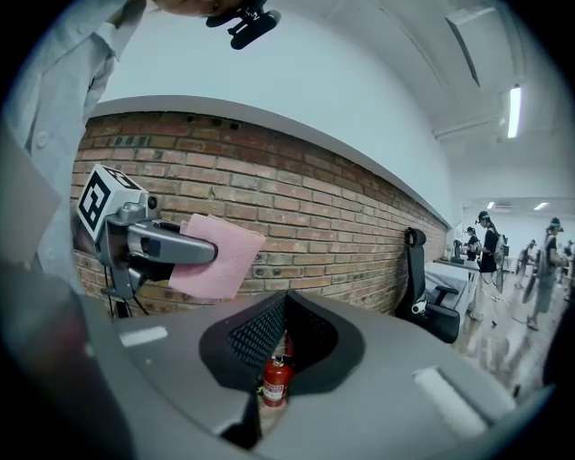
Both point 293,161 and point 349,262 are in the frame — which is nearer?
point 293,161

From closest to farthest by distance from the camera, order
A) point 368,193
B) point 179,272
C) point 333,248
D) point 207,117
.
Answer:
point 179,272, point 207,117, point 333,248, point 368,193

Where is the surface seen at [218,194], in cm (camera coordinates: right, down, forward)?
(-26.0, -13.4, 47.6)

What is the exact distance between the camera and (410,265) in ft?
2.75

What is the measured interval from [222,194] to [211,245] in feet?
1.30

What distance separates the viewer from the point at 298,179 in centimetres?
59.2

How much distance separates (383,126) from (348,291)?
3.476 ft

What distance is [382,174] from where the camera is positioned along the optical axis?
28.06 inches

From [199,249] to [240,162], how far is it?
0.47m

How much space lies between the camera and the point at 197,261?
0.471ft

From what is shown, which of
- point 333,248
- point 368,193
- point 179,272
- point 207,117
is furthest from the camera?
point 368,193

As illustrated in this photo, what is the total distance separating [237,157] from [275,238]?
369mm

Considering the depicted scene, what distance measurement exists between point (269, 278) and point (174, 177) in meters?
0.56

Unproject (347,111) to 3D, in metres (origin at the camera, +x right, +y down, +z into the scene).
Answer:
(0.287, -0.566, 0.496)

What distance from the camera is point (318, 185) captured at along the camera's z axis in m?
0.63

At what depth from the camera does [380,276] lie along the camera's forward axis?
0.90 metres

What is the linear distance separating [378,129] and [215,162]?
0.89 meters

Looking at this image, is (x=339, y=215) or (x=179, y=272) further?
(x=339, y=215)

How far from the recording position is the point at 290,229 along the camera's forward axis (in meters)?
0.59

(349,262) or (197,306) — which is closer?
(197,306)

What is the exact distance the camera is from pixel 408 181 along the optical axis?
2.462 feet

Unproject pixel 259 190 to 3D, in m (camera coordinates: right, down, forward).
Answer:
(-0.114, -0.159, 0.533)

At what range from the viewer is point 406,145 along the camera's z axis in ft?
2.43
